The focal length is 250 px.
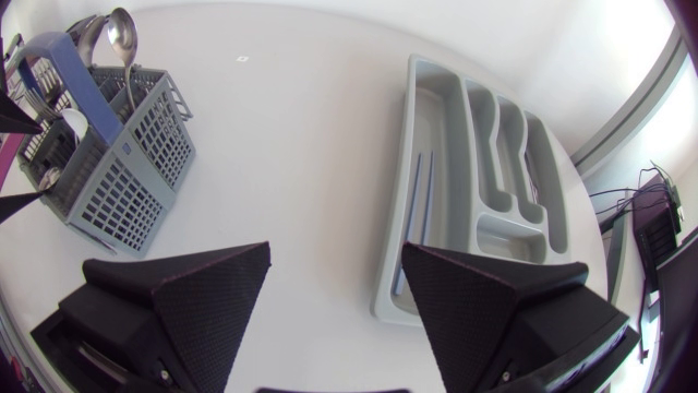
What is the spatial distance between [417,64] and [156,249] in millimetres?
415

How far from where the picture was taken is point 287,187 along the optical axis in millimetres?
257

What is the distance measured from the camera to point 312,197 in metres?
0.257

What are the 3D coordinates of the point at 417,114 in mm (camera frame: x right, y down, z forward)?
(115, -103, 345)

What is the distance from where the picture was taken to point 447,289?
69 millimetres

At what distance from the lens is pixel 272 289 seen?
0.205 m

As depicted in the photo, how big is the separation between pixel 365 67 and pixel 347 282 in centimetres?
34.0

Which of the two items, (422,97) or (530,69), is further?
(530,69)

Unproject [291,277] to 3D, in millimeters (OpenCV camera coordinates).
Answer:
(-43, 86, 213)

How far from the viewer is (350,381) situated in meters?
0.172

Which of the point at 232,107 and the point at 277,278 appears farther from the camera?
the point at 232,107

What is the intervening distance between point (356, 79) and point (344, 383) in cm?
39.8

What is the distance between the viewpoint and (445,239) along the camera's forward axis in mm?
250

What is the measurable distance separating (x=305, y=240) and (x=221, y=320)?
0.555ft

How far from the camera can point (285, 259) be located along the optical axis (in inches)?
8.70

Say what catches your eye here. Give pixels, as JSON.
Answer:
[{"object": "organizer", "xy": [412, 164]}]

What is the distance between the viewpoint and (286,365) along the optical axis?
6.77 inches

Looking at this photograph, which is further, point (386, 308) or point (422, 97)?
point (422, 97)
